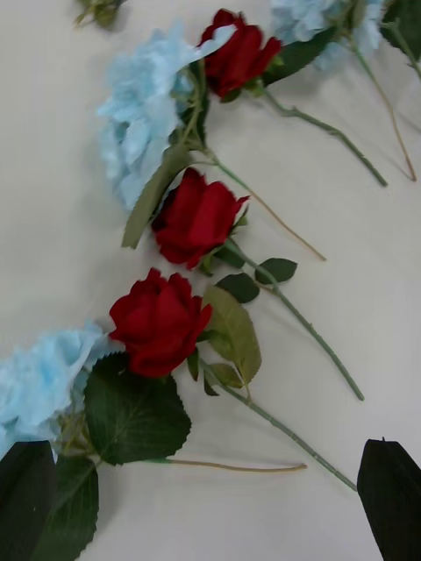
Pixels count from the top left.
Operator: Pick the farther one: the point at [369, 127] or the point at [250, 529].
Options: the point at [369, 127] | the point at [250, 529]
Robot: the point at [369, 127]
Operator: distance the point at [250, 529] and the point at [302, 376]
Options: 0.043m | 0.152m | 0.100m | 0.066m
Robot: 0.152m
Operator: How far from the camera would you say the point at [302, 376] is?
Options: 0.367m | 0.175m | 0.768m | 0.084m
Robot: 0.367m
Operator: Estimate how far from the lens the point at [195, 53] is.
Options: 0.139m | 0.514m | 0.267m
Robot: 0.267m
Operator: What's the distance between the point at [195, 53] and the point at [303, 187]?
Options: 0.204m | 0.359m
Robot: 0.204m
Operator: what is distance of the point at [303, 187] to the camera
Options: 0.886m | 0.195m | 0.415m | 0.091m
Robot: 0.415m
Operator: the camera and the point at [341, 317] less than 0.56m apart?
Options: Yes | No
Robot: Yes
